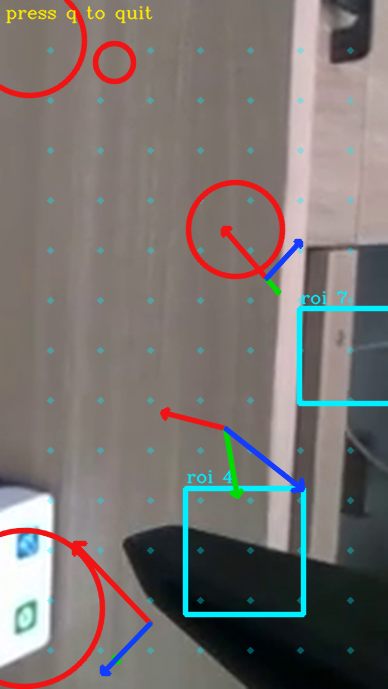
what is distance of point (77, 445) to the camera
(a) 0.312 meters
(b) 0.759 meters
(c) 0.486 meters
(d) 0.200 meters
c

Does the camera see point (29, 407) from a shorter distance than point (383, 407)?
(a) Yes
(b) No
a

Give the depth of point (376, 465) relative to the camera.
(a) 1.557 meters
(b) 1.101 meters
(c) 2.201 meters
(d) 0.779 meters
b

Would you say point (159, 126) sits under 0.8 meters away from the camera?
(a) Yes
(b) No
a

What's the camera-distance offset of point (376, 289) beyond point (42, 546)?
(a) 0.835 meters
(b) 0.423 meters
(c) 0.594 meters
c

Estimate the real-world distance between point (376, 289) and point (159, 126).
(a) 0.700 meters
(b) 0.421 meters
a

